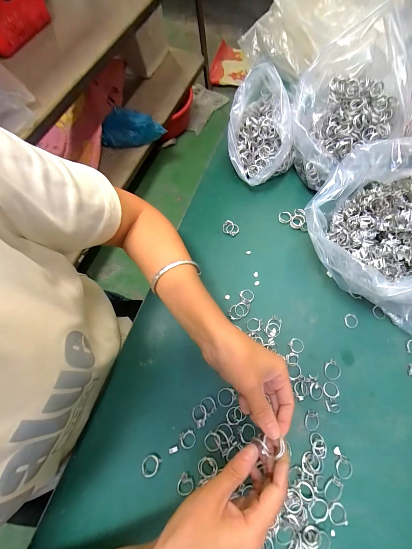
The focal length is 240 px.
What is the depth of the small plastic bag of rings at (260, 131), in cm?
40.6
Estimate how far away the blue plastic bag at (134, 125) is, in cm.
109.9
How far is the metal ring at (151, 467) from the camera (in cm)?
28.6
